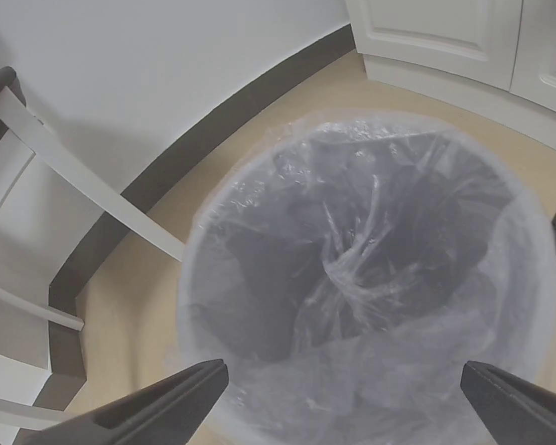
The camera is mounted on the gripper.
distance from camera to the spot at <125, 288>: 611 mm.
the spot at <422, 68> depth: 478 mm.
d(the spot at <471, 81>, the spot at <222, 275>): 568 mm.
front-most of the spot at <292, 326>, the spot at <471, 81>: The spot at <292, 326>.
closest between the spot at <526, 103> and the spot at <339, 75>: The spot at <526, 103>.
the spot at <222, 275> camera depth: 191 mm.
